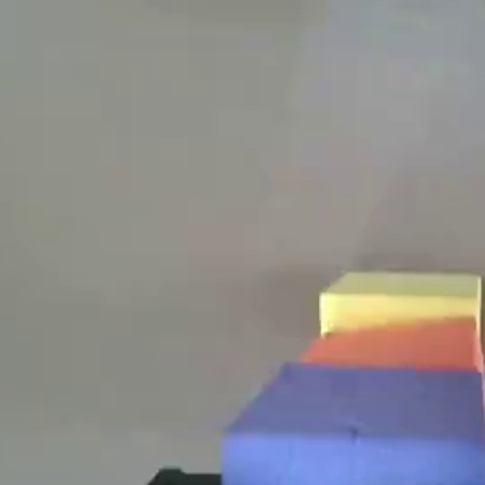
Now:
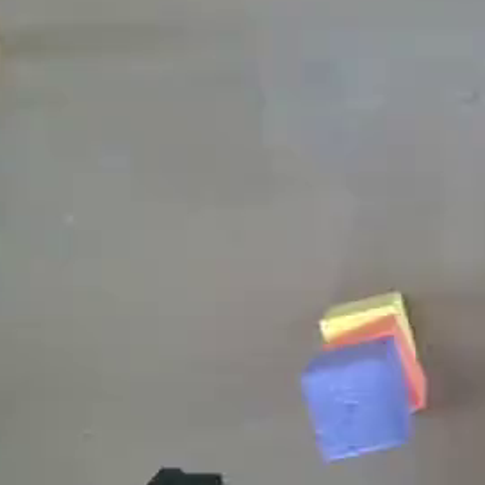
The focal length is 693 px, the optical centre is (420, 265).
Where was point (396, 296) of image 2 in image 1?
[476, 289]
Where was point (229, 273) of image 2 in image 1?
[179, 162]
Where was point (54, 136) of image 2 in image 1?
out of view
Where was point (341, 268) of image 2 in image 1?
[383, 205]
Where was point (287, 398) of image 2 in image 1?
[227, 411]
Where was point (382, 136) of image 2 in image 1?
out of view
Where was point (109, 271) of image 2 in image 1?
out of view
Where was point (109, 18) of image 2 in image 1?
out of view
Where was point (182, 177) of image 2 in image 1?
out of view
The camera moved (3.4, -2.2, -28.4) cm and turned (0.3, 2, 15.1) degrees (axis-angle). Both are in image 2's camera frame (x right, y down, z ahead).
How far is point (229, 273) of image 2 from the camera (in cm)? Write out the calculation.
Same point in image 1: (179, 162)
Lens distortion: small
With the camera's turn undone = (179, 162) rotated by (-0.3, -2, -15.1) degrees = (134, 235)
Parallax in x = 134 - 229 = -95 px
Pixels from centre = 134 - 420 = -286 px
Depth = (focal length * move right - pixels from centre * move ahead) / parallax = (693 * 3.4 - (-286) * (-28.4)) / (-95) = (2356.2 - 8122.4) / (-95) = -5766.2 / (-95) = 60.7 cm
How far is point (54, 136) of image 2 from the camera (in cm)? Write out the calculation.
Same point in image 1: out of view, so can't triangulate
Depth ~ 59.1 cm
